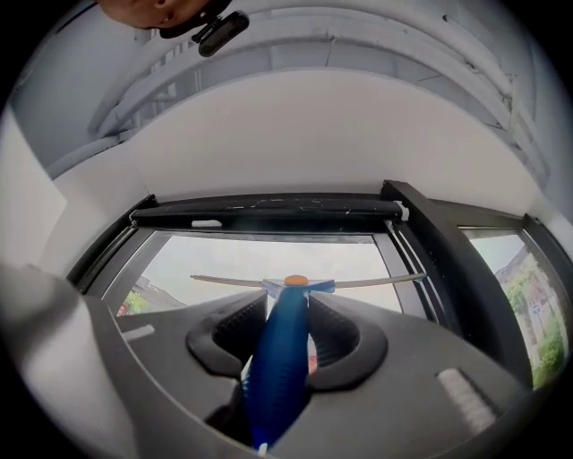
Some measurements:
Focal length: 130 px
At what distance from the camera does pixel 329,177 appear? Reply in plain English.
The range from the camera to pixel 329,177 is 13.4 in.

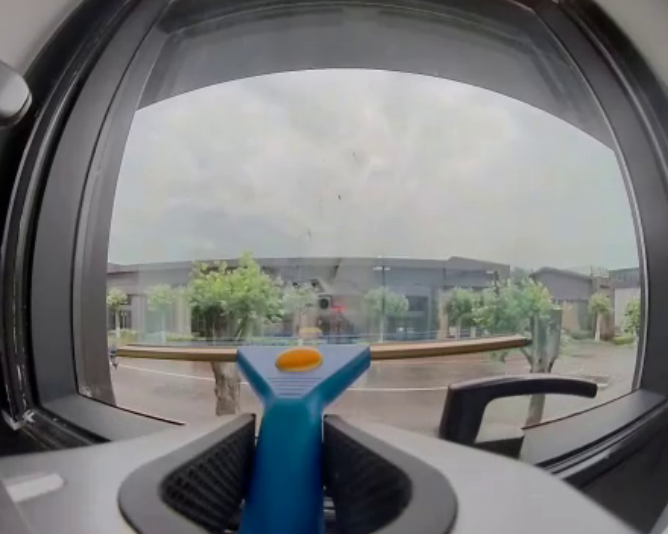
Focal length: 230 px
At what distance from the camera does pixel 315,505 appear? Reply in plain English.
The range from the camera to pixel 315,505 is 2.3 in.

